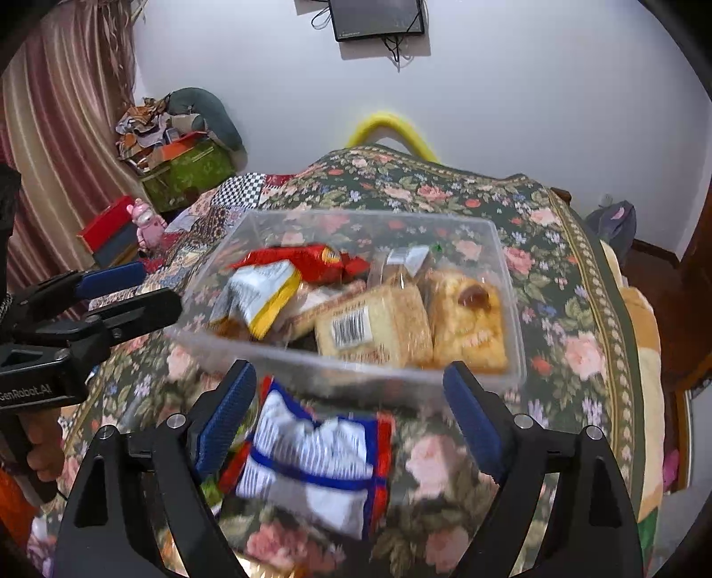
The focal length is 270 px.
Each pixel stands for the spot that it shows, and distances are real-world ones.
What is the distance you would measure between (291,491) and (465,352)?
131mm

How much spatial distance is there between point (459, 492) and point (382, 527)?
58 millimetres

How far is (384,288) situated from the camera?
17.7 cm

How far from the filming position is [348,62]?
3.128 feet

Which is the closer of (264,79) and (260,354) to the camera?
(260,354)

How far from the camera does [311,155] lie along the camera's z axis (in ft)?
4.592

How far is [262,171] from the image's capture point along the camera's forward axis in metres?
1.552

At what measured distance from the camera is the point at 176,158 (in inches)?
44.70

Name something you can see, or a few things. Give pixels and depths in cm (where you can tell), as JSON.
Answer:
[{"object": "clear plastic bin", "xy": [507, 284]}, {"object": "barcode", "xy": [350, 327], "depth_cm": 18.3}, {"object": "bun", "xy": [467, 320], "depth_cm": 16.6}, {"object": "red packet", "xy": [302, 260], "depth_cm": 22.6}]

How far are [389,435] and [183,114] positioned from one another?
1.835 m

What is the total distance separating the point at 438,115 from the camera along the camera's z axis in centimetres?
103.9

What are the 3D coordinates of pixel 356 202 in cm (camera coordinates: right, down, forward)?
(1.4, -14.1, 40.3)

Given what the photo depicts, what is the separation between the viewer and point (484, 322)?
0.166 m

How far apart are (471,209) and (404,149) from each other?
3.254 ft

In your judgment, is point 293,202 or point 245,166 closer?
point 293,202

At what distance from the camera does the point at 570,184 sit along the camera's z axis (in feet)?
3.269

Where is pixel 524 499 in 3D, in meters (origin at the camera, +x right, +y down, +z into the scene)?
(0.040, 0.046, 0.039)

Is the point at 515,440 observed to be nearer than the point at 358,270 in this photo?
Yes
